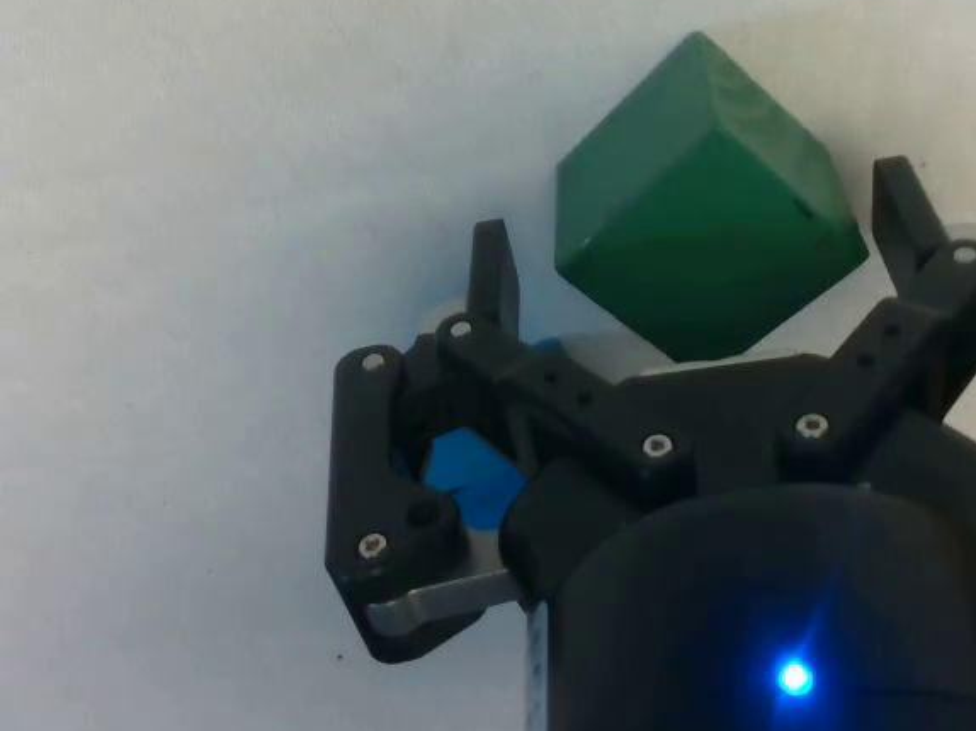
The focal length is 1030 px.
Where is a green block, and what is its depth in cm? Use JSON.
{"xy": [704, 221], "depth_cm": 22.1}
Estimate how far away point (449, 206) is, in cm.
27.9
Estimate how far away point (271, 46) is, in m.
0.25
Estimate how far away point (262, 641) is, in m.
0.40
